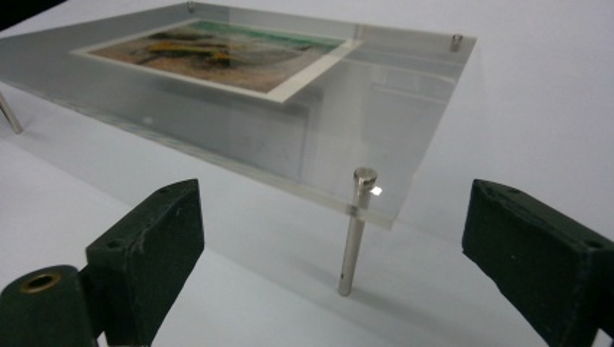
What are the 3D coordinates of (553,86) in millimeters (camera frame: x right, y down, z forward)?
(176, -62, 222)

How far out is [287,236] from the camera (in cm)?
17.0

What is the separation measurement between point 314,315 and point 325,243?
0.036m

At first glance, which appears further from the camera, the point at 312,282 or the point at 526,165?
the point at 526,165

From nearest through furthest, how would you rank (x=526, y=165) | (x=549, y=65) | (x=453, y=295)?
1. (x=453, y=295)
2. (x=526, y=165)
3. (x=549, y=65)

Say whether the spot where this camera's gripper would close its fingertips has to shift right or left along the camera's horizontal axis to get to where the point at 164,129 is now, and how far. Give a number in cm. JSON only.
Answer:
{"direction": "left", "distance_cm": 7.5}

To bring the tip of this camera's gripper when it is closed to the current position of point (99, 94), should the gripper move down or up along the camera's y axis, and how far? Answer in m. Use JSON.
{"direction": "up", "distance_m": 0.050}

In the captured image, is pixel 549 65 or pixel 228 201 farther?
pixel 549 65

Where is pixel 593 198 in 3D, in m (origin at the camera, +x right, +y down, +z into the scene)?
(0.149, 0.013, 0.163)

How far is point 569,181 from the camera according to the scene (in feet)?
0.561

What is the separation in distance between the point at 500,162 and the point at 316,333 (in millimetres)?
142

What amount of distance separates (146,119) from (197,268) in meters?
0.080

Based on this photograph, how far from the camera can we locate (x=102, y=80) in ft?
0.623

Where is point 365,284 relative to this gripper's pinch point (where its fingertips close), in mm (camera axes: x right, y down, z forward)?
(19, 46, 36)

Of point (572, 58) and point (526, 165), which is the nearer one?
point (526, 165)

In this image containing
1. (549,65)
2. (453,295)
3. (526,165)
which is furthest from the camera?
(549,65)

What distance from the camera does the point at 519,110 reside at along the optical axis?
0.211 metres

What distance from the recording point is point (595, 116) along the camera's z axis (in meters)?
0.199

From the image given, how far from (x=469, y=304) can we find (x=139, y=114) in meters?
0.180

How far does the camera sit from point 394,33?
0.947 feet

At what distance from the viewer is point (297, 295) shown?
149mm

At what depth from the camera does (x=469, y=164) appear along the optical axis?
187 mm

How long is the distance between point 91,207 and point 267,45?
0.554ft

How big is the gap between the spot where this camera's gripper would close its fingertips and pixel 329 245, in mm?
60

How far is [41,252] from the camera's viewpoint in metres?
0.182

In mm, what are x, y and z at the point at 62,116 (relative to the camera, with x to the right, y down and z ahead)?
(-211, -49, 271)

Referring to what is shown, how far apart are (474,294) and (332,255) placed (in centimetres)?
6.6
